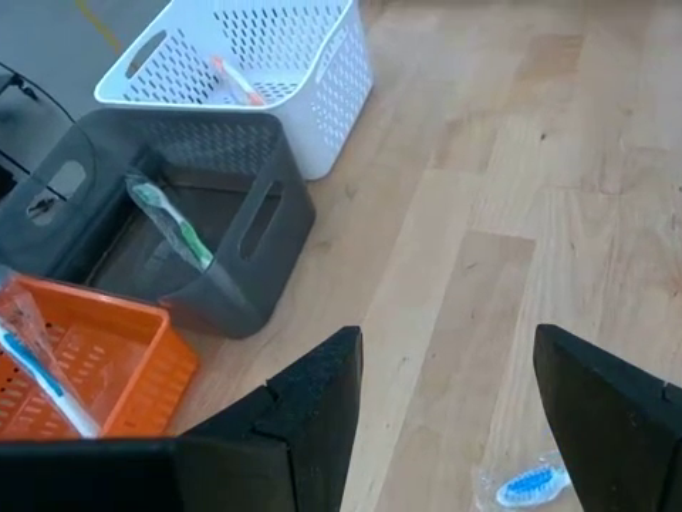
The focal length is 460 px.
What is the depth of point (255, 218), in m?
0.296
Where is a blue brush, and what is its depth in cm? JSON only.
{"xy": [9, 349], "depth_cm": 28.9}
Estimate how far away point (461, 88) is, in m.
0.395
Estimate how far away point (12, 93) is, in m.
2.458
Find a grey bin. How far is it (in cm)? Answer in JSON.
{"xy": [250, 270], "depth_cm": 28.4}
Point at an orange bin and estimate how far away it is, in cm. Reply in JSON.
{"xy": [159, 361], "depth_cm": 26.8}
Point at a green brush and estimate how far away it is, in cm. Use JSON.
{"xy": [186, 231], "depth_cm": 36.0}
